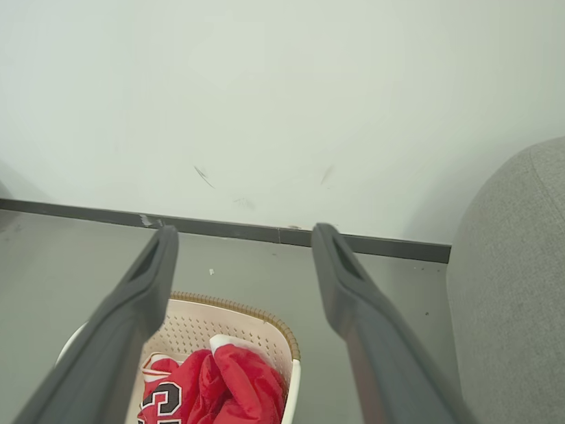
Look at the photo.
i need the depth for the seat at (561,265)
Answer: Approximately 26.6 centimeters.
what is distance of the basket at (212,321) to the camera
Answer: Approximately 47.2 centimeters.
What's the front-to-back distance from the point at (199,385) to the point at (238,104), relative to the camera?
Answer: Approximately 15.6 centimeters.
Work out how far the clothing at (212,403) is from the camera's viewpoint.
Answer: Approximately 39.3 centimeters.
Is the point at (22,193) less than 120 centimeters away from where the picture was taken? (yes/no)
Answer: Yes.
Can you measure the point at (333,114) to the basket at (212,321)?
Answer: Approximately 35.4 centimeters.
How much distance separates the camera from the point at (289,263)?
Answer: Approximately 68.6 centimeters.
